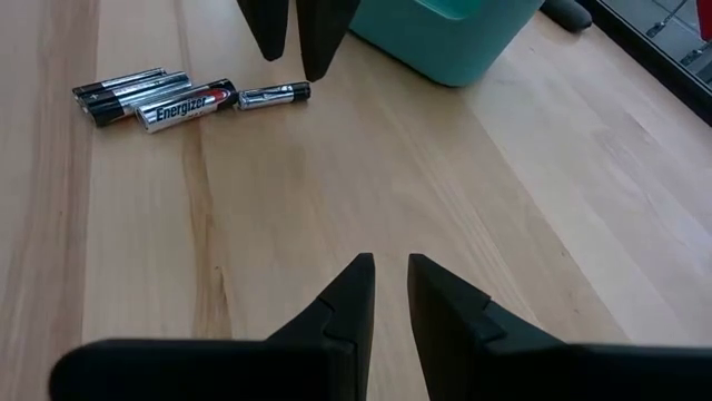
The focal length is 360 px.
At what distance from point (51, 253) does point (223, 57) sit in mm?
148

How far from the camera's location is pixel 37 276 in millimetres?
129

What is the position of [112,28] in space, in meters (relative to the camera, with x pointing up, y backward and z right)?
(0.105, -0.215, -0.148)

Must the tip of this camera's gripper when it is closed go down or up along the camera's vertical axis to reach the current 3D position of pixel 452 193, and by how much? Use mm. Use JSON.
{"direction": "up", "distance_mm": 24}

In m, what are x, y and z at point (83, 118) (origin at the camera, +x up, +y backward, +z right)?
(0.041, -0.173, -0.134)

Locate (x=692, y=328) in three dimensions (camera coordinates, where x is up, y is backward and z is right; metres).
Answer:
(-0.071, -0.202, 0.189)

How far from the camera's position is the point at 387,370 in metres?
0.144

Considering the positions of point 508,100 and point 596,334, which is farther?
point 508,100

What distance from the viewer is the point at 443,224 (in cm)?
19.7

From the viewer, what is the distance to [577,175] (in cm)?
25.8

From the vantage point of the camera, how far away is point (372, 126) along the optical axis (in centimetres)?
22.7

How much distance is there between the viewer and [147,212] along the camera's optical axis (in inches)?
6.09

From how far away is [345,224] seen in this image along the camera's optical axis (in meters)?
0.179

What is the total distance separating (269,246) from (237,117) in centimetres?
8.3

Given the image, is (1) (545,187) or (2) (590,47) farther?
(2) (590,47)

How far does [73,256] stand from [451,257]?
16.4cm

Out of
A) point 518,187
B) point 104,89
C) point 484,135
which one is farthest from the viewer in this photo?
point 484,135

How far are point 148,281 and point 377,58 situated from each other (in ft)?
0.716

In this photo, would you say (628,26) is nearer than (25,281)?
No

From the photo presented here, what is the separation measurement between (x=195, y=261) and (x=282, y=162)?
6.8cm

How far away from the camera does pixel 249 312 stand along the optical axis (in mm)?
142

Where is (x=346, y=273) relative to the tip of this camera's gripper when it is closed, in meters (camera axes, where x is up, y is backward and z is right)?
(0.001, 0.021, -0.013)

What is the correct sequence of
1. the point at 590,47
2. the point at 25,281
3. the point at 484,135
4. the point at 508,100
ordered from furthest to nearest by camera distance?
the point at 590,47, the point at 508,100, the point at 484,135, the point at 25,281

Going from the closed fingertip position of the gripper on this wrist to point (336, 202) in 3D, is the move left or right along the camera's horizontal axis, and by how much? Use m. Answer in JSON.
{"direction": "left", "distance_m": 0.022}

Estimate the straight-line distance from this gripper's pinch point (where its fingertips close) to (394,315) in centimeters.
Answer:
5.8

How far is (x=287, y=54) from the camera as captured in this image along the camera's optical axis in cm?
24.7

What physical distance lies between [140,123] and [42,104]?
1.71 inches
